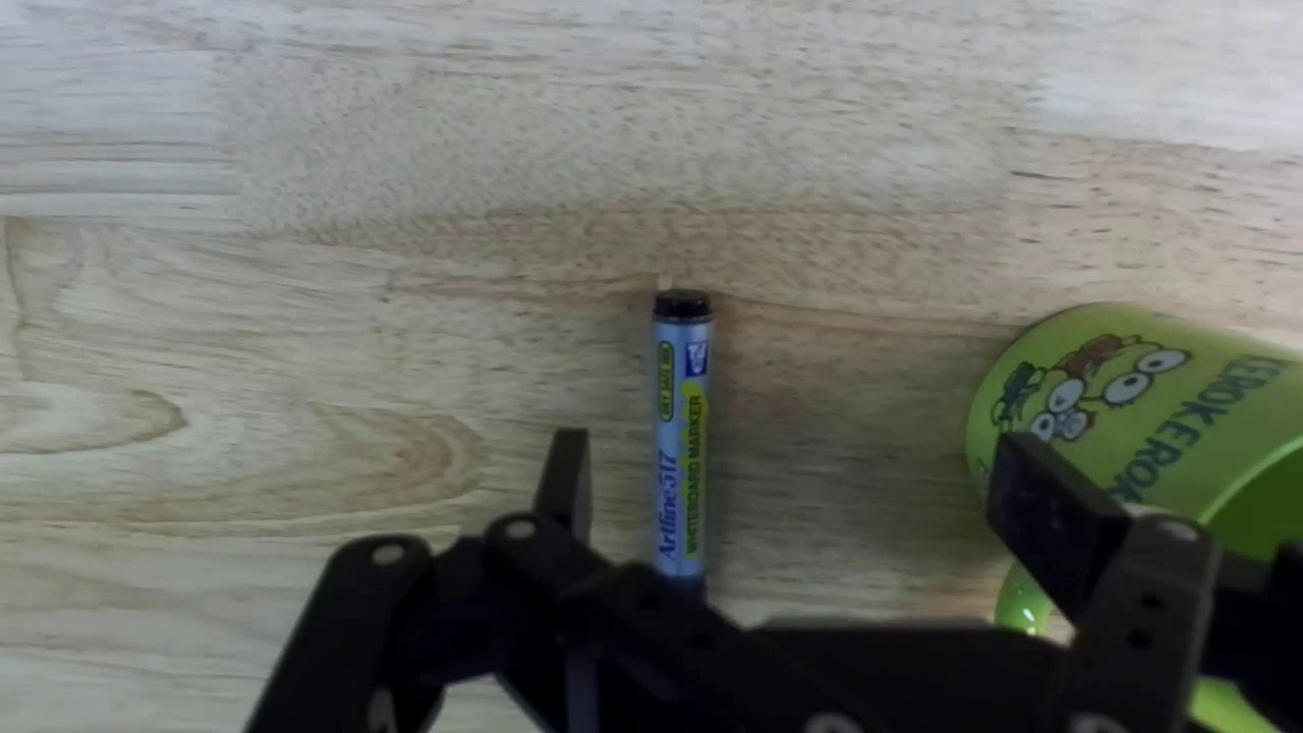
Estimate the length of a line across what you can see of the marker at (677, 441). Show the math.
Actual size ≈ 1.5 cm
Opposite edges: (656, 441), (706, 441)
Size in pixels = 706 - 656 = 50 px
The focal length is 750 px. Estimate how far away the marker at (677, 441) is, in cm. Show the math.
Distance = focal length * actual size / size in pixels = 750 * 1.5 / 50 = 22.5 cm
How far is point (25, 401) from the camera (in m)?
0.236
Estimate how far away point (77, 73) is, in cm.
20.8
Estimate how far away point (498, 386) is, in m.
0.236
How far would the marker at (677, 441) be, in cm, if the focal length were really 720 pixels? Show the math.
Distance = focal length * actual size / size in pixels = 720 * 1.5 / 50 = 21.6 cm
